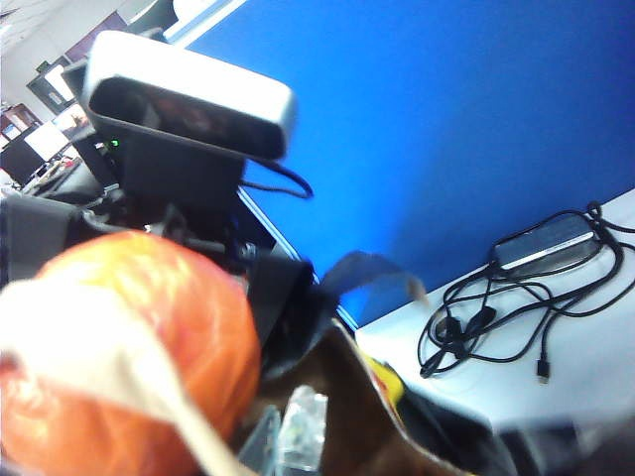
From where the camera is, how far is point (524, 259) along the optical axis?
0.56 m

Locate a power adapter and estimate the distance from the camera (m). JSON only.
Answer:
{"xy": [544, 245], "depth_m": 0.555}

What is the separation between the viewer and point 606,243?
53.3 cm

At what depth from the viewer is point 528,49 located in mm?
470

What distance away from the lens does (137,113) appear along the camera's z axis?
0.17 m

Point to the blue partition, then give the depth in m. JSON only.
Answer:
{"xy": [446, 130], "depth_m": 0.510}

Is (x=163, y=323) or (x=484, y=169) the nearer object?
(x=163, y=323)

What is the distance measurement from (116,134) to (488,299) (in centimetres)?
50.3

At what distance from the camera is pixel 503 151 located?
53.2cm

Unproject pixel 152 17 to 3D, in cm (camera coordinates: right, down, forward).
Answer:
(-38.9, -50.0, 103.3)

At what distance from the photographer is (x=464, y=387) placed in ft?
1.69

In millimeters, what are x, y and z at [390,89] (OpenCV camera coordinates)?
(71, -155, 478)

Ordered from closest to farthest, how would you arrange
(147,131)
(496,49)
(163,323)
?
(163,323), (147,131), (496,49)

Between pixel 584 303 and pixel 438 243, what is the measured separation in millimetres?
180

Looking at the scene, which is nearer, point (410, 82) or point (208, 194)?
point (208, 194)

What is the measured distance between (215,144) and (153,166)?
0.04 metres

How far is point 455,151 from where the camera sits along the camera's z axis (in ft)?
1.72

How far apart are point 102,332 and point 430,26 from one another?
0.44 m

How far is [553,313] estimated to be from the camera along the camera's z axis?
51.7cm
